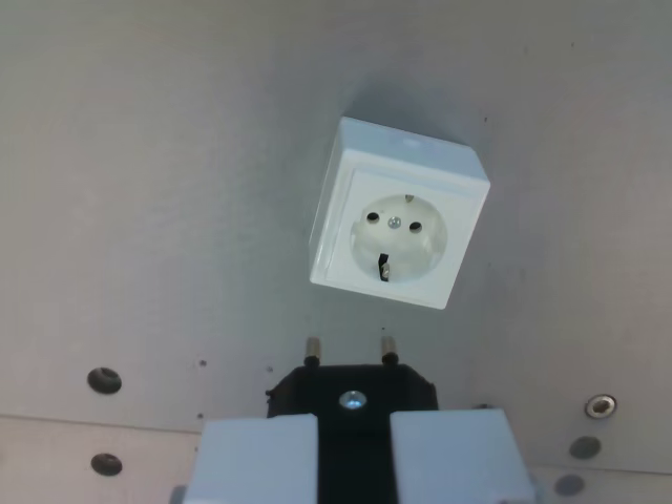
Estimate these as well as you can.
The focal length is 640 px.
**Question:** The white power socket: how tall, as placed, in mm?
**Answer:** 52

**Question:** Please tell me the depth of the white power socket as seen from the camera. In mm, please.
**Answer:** 269

